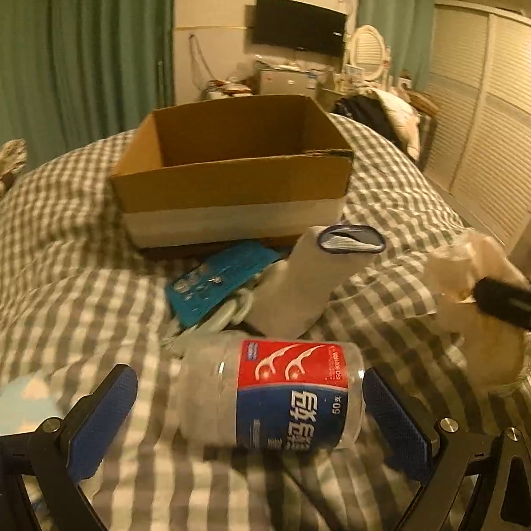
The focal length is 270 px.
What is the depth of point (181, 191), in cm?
21.8
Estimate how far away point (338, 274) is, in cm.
20.7
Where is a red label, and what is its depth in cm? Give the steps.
Position in the image: (265, 361)
Edge pixels: (239, 363), (345, 364)
Apparent size = sqrt((345 - 239)**2 + (364 - 363)**2) = 106 px
True size ~ 5.0 cm
Depth = focal length * true size / apparent size = 270 * 5.0 / 106 = 12.7 cm
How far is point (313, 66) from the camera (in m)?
1.598
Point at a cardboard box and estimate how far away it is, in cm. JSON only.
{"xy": [255, 166], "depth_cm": 20.4}
